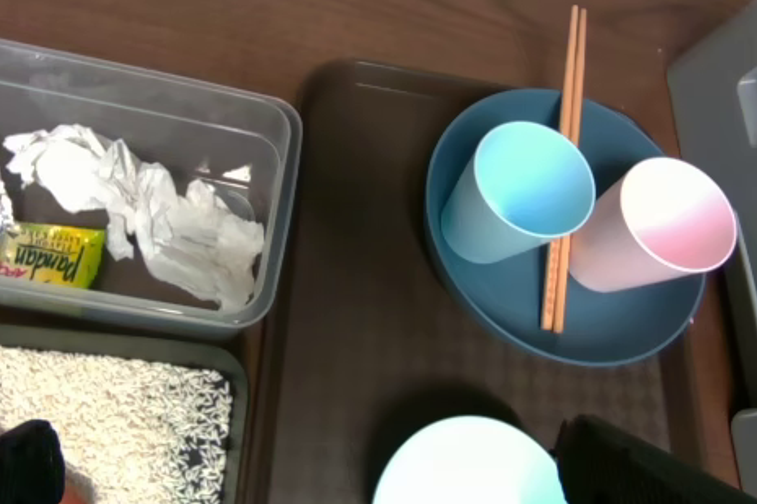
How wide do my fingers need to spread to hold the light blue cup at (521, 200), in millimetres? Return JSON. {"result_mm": 91}
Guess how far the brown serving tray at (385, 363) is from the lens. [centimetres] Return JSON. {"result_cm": 35.2}
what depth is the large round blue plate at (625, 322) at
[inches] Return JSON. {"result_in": 14.3}
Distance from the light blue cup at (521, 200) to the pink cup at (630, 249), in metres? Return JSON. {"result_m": 0.075}
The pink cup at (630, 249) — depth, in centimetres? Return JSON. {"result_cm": 31.8}
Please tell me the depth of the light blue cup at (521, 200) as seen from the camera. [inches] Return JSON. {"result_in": 14.3}
